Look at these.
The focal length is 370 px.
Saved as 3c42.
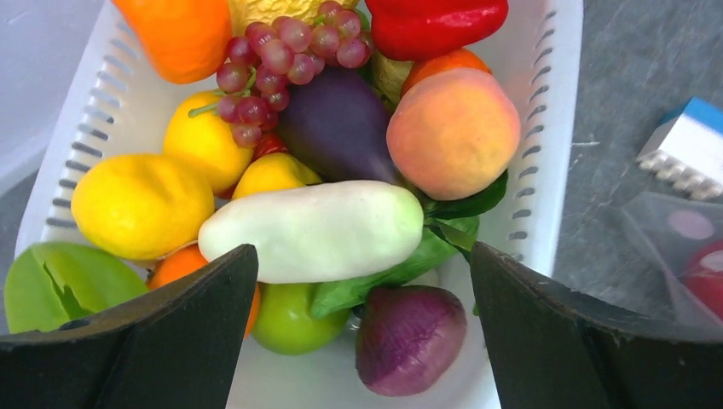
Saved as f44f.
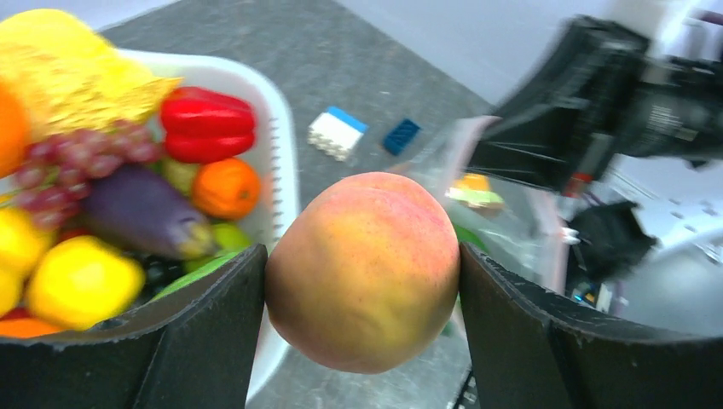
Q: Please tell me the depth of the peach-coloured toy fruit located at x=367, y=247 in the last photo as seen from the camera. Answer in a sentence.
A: Seen from the camera, the peach-coloured toy fruit located at x=367, y=247 in the last photo lies at a depth of 0.117m.
